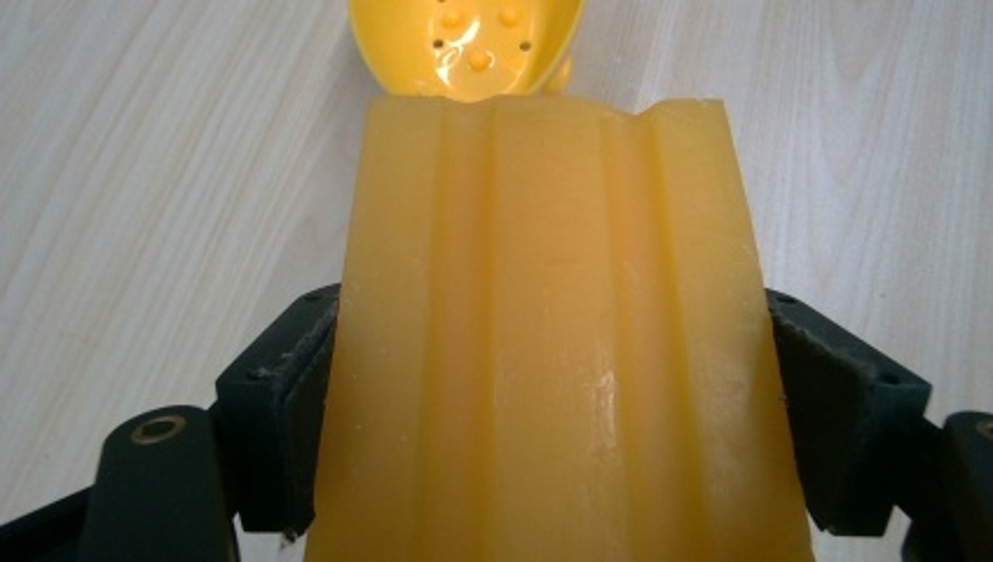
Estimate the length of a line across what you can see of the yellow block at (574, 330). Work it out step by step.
Real size: about 6.6 cm
Edges: (338, 330), (769, 330)
Size in the image = 769 - 338 = 431 px
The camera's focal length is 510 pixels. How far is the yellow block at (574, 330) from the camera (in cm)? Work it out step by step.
Distance = focal length * real size / size in the image = 510 * 6.6 / 431 = 7.8 cm
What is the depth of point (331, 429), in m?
0.074
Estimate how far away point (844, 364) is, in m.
0.067
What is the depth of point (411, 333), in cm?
7.8
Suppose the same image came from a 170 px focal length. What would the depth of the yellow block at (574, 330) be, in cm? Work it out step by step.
Distance = focal length * real size / size in the image = 170 * 6.6 / 431 = 2.6 cm
